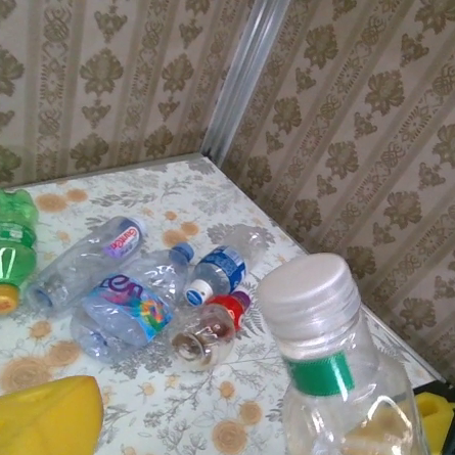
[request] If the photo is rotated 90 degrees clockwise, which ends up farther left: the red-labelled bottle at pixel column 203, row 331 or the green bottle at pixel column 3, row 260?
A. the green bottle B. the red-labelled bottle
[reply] B.
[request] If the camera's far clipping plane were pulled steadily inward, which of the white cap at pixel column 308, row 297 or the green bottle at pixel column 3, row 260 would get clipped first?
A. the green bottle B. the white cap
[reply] A.
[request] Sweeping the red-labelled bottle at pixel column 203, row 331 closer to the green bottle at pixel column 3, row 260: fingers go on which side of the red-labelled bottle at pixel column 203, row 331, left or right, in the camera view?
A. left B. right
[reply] B.
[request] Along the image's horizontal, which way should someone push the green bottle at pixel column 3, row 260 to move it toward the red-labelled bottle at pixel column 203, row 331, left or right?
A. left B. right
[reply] B.
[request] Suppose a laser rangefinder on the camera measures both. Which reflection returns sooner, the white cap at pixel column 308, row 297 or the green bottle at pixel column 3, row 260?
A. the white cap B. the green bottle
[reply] A.
